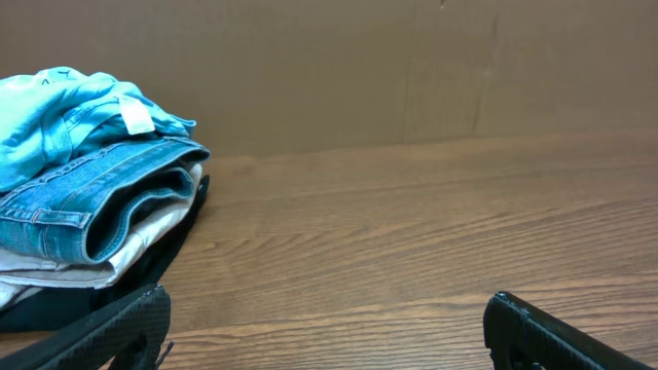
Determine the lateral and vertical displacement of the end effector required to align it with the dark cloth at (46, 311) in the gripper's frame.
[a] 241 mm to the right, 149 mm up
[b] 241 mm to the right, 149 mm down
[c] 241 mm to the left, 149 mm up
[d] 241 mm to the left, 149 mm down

d

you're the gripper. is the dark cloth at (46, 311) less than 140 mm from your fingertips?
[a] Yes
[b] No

b

